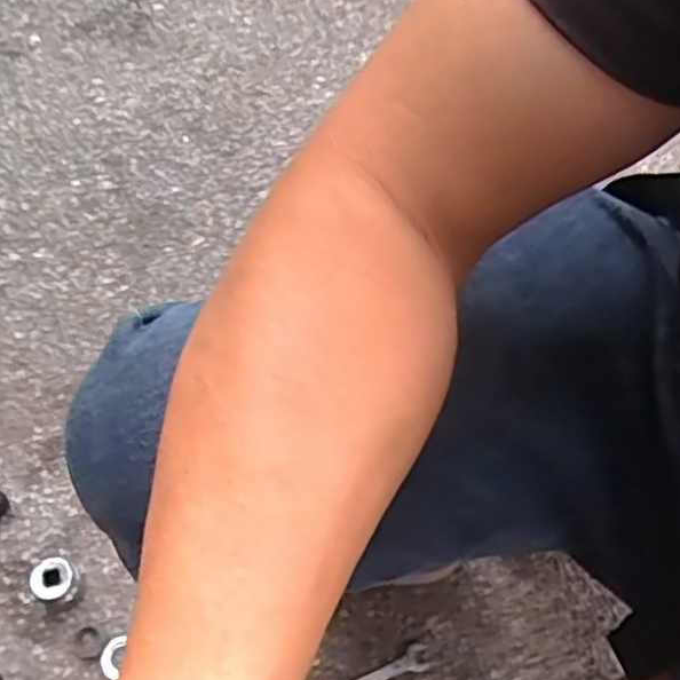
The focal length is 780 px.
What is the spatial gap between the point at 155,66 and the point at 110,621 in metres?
0.673

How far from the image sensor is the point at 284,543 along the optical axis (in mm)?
224

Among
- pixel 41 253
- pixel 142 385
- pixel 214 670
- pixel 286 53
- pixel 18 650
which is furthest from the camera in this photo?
pixel 286 53

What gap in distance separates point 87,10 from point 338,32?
0.331m

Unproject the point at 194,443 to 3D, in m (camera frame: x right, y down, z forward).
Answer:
(-0.045, 0.032, 0.238)

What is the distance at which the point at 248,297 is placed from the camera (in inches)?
10.05

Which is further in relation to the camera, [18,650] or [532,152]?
[18,650]

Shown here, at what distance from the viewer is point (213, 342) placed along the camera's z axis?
254 millimetres

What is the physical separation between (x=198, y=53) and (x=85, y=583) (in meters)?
0.667

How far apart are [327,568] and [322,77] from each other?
86.8 cm

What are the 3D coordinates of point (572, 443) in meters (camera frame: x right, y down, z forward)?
(0.111, 0.050, 0.378)

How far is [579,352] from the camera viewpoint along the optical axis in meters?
0.371

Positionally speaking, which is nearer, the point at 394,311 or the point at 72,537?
the point at 394,311

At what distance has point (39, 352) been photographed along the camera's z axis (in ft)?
2.605

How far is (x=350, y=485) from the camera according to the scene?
0.774 ft

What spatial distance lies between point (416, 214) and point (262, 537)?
0.389ft

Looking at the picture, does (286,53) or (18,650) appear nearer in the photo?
(18,650)

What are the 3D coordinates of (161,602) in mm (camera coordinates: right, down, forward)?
(-51, 75, 220)

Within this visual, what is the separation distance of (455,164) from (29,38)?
36.61 inches

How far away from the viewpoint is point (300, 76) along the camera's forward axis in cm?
99.8

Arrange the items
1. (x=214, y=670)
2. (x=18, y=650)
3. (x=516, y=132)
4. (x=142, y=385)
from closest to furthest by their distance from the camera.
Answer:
1. (x=214, y=670)
2. (x=516, y=132)
3. (x=142, y=385)
4. (x=18, y=650)

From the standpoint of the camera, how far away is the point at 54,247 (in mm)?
859

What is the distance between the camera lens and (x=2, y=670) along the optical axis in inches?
25.73
